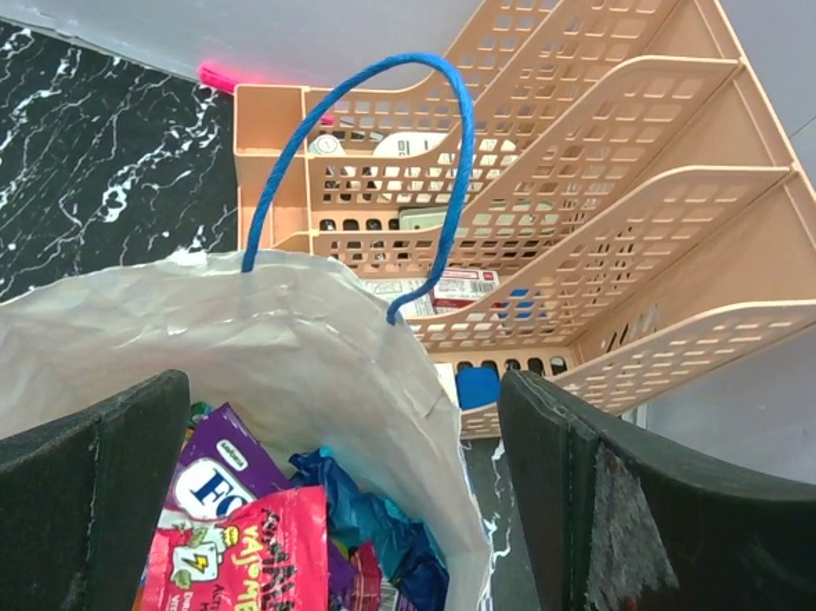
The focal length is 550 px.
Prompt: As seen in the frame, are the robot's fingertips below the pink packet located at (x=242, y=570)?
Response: no

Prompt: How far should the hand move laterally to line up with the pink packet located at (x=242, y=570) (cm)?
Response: left 6.1

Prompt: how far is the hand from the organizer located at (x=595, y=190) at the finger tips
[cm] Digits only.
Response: 36.3

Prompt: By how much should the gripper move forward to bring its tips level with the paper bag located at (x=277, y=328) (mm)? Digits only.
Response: 99

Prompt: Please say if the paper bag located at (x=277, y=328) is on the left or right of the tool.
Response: left

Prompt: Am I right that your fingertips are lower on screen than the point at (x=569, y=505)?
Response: no

